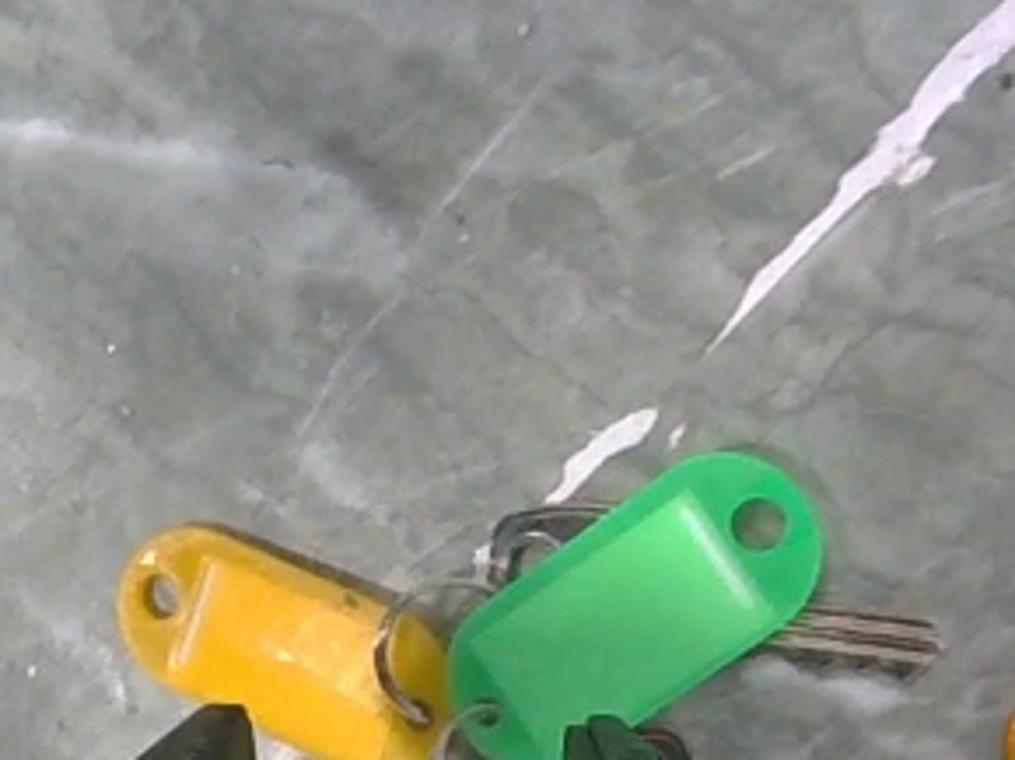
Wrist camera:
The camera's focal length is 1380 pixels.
To find the green tag near (701, 562) in the image after spotting the yellow tag near (229, 621), should I look right or left? Answer in JSON. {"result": "right"}
If the green tag near (701, 562) were slid straight toward the yellow tag near (229, 621), would it move left or right across the image? Answer in JSON. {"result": "left"}
